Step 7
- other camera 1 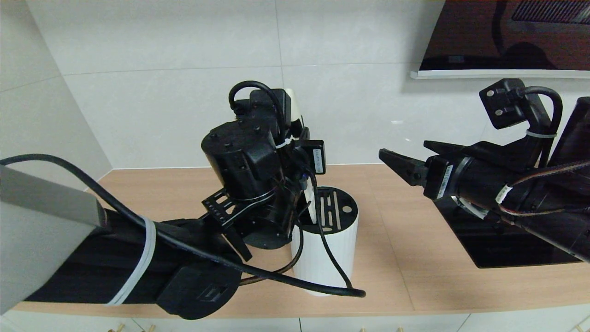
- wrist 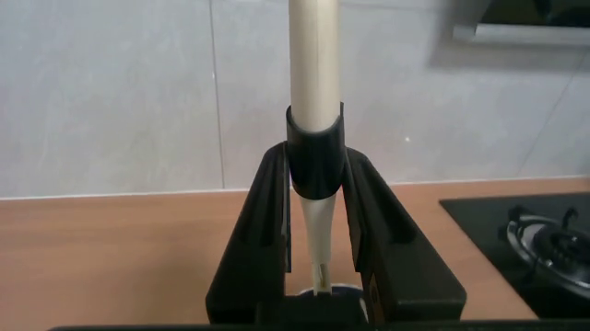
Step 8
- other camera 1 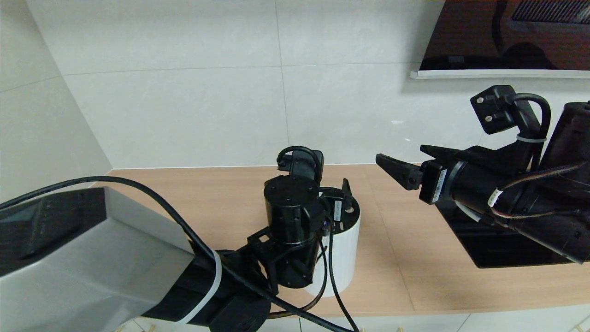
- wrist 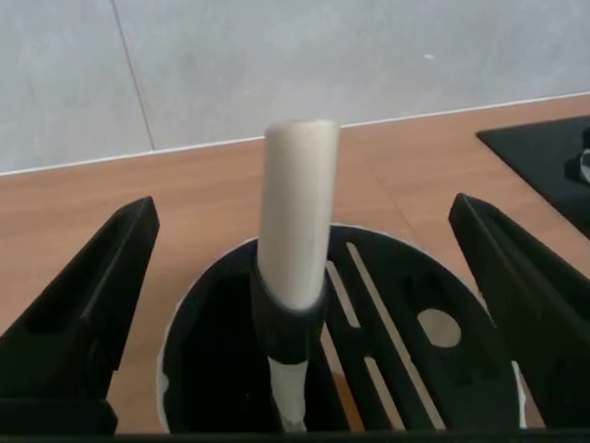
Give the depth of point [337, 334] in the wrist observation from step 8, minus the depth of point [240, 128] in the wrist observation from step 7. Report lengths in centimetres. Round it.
-47 cm

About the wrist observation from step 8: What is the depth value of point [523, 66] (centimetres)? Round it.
approximately 73 cm

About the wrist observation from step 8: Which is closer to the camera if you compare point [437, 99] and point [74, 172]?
point [74, 172]

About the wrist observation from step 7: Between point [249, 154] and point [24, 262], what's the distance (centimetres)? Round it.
approximately 43 cm

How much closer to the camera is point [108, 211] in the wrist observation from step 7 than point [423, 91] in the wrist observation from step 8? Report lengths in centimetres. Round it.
11 cm

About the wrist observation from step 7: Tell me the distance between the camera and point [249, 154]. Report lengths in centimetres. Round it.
approximately 69 cm

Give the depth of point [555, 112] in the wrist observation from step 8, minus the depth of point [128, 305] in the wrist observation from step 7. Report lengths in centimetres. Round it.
28 cm

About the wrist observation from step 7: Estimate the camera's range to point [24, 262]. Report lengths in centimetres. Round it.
approximately 48 cm

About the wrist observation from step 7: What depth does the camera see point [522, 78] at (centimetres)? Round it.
approximately 66 cm

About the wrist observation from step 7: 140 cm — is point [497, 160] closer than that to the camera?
yes

